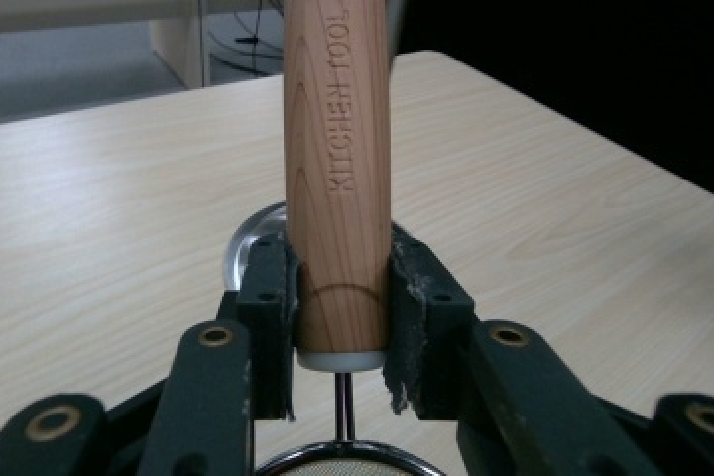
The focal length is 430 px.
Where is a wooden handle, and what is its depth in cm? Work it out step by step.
Location: (334, 28)
Opposite edges: (286, 176), (389, 176)
Size in the image = 389 - 286 = 103 px
Actual size ≈ 2.3 cm
Depth = focal length · actual size / size in the image = 430 · 2.3 / 103 = 9.6 cm
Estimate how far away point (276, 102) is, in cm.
46.7
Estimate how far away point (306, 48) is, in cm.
9.2
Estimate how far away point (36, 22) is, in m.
1.179
